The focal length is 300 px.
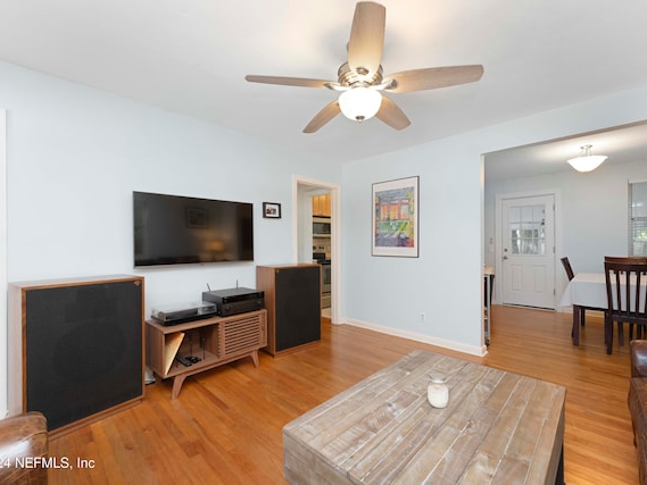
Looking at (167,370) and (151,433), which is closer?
(151,433)

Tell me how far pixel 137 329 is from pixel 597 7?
11.0 ft

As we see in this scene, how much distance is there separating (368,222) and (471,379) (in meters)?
2.76

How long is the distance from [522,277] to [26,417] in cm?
625

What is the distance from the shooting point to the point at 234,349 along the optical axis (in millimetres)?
2705

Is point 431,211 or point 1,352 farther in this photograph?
point 431,211

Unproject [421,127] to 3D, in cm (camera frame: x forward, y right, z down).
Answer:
(301, 101, -118)

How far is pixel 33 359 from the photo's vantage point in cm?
180

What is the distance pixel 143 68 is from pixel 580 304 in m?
4.68

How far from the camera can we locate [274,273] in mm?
3072

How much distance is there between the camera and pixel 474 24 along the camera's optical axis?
5.09ft

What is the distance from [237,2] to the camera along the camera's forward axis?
1.46 meters

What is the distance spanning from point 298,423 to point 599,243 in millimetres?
5545

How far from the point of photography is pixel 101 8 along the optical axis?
4.98 ft

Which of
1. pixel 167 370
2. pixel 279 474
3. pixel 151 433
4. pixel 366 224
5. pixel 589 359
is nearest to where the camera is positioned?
pixel 279 474

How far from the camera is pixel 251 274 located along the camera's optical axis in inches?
131

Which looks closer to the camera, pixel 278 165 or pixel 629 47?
pixel 629 47

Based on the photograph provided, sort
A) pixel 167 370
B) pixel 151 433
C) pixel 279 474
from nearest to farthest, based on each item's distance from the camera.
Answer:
pixel 279 474 → pixel 151 433 → pixel 167 370

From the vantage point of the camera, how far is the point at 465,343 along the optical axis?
10.4ft

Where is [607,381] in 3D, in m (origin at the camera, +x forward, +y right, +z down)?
(2.41, 2.40, 1.17)

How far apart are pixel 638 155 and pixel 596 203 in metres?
0.88

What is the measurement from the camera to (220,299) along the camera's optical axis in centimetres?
267

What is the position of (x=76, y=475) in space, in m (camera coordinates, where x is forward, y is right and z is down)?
(1.56, -1.27, 1.20)
